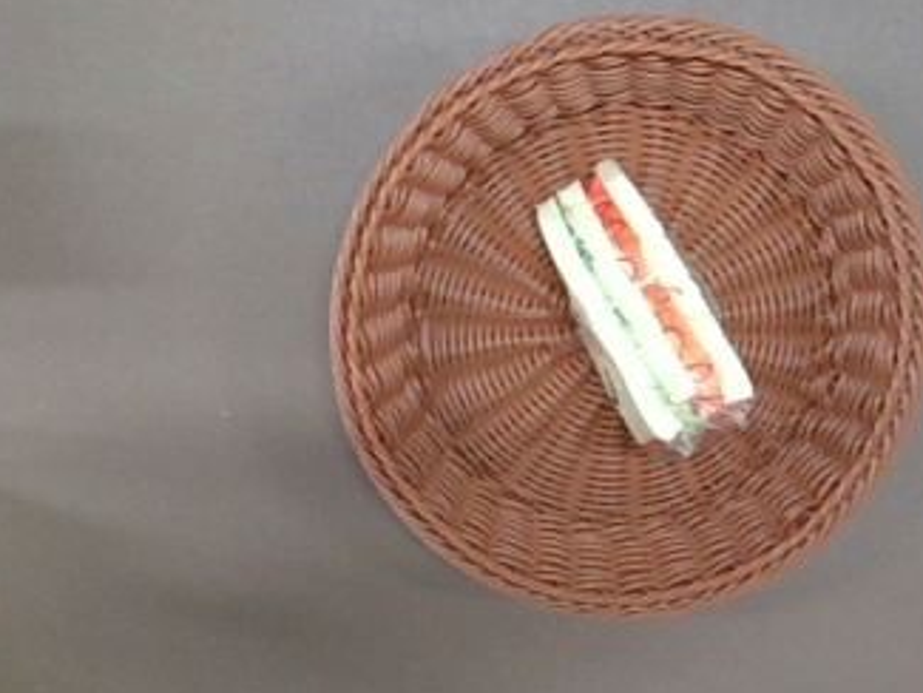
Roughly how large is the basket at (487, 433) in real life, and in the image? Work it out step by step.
Actual span: about 29.1 cm
Opposite edges: (559, 605), (704, 23)
Span in the image = sqrt((704 - 559)^2 + (605 - 23)^2) = 600 px
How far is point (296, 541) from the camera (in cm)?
63.4
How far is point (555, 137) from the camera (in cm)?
56.0
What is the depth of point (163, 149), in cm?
58.0
